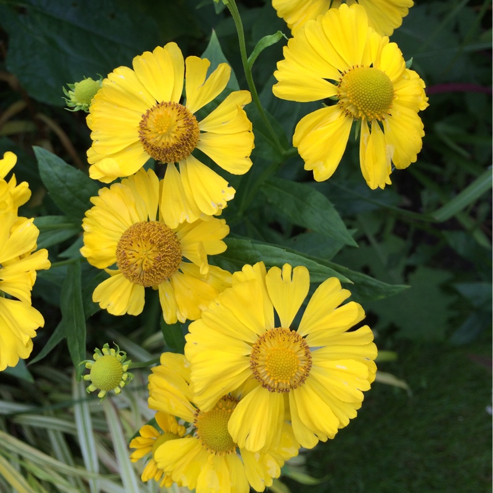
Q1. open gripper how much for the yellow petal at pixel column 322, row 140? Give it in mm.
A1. Around 16 millimeters.

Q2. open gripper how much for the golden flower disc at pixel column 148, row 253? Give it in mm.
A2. Around 20 millimeters.

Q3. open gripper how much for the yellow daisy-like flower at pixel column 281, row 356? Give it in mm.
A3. Around 55 millimeters.

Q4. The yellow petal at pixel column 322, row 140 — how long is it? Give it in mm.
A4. Around 22 millimeters.

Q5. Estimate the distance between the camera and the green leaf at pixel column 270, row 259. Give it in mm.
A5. Around 233 millimeters.

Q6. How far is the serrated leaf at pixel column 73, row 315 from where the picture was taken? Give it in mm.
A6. Around 250 millimeters.

